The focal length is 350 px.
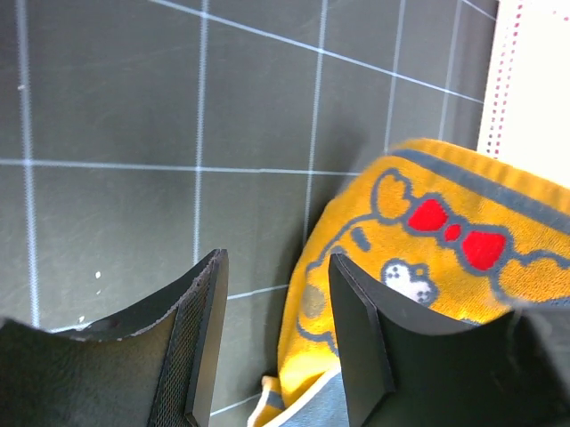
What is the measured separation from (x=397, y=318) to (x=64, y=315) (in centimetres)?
22.9

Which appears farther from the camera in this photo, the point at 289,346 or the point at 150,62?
the point at 289,346

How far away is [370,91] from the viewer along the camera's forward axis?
35.3 cm

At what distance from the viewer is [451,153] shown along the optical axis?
258 millimetres

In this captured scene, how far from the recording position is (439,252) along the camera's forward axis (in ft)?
0.798

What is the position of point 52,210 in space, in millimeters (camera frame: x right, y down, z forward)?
(-143, -3, 212)

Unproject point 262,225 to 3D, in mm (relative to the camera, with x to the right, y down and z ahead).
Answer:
(-21, 9, 305)

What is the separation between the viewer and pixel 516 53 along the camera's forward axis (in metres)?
0.443

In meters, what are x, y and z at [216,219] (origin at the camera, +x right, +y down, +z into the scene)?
(-0.055, 0.003, 0.278)

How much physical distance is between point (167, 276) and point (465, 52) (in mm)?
442

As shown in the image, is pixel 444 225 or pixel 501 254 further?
pixel 444 225

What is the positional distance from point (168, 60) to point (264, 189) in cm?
12.2

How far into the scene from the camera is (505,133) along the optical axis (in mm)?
460

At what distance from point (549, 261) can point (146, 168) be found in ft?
0.853

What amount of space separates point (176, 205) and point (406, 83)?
0.934 feet

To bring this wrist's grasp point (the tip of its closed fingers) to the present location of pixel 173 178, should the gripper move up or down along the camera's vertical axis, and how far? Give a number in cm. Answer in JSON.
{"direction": "up", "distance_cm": 4.5}

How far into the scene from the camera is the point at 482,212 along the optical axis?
232 millimetres

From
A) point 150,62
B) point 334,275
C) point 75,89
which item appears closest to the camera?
point 334,275

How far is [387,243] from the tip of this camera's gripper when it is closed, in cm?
14.5

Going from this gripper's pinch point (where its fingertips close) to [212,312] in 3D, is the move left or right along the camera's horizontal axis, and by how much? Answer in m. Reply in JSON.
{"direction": "left", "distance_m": 0.021}

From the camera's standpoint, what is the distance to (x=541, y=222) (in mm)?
209

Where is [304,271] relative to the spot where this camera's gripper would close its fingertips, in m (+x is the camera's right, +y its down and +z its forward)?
(0.020, 0.032, 0.164)

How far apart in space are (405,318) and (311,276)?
0.759ft

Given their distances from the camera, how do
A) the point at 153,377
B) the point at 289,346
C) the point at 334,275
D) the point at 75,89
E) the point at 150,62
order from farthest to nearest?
the point at 289,346 → the point at 150,62 → the point at 75,89 → the point at 334,275 → the point at 153,377

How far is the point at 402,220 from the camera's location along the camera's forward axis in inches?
10.50

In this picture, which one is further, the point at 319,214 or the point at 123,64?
the point at 319,214

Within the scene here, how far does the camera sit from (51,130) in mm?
204
